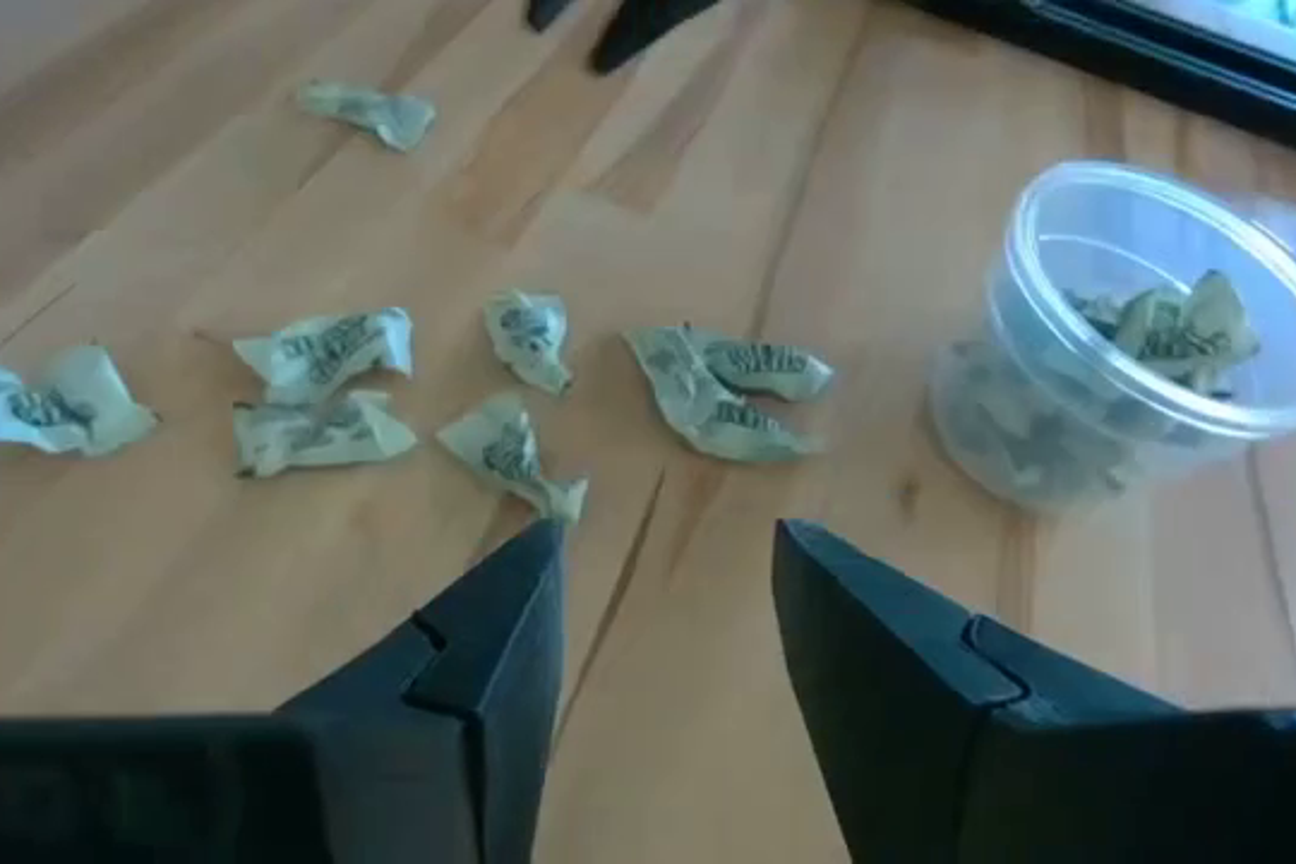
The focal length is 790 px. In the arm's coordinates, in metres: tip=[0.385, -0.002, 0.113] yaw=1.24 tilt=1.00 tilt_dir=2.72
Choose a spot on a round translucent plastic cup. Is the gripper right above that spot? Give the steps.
Round translucent plastic cup: pixel (1158, 325)
Spot straight below the gripper: (586, 768)
Gap right in the picture ≈ 0.155 m
Gap up in the picture ≈ 0.107 m
Picture right, in the arm's axes = (cos(yaw), sin(yaw)) = (cos(1.24), sin(1.24)) = (0.325, 0.946)
Picture up, in the arm's axes = (-sin(yaw), cos(yaw)) = (-0.946, 0.325)
Move = gap right × picture right + gap up × picture up = 0.155 × (0.325, 0.946) + 0.107 × (-0.946, 0.325) = (-0.051, 0.181) m
Goal = tip + move = (0.385, -0.002) + (-0.051, 0.181) = (0.334, 0.179) m
Distance to move = √((-0.051)² + 0.181²) = 0.188 m
Lined up (within 0.02 m)? 0.188 ≥ 0.02, so no
